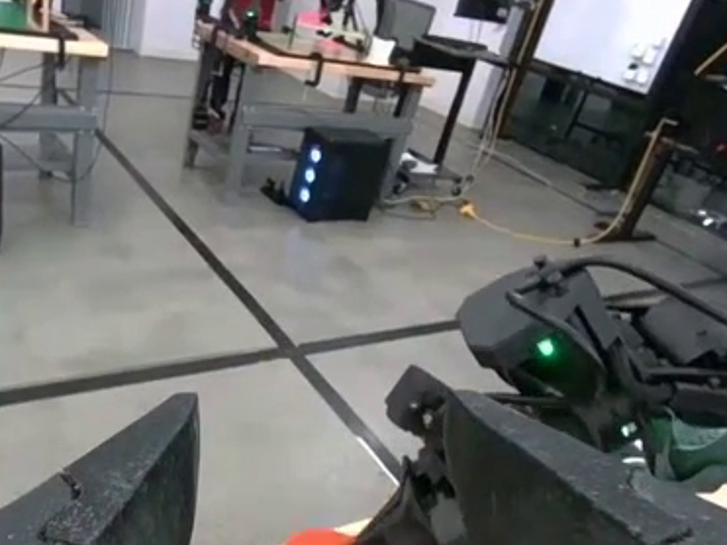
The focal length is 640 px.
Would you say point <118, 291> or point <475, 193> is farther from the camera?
point <475, 193>
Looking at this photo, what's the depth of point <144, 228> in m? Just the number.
2.85
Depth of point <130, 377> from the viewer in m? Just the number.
1.94
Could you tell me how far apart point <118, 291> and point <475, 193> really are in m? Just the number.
2.91
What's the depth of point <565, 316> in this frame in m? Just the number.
0.36
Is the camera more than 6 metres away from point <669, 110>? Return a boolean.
False
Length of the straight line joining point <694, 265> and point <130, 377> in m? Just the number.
3.72
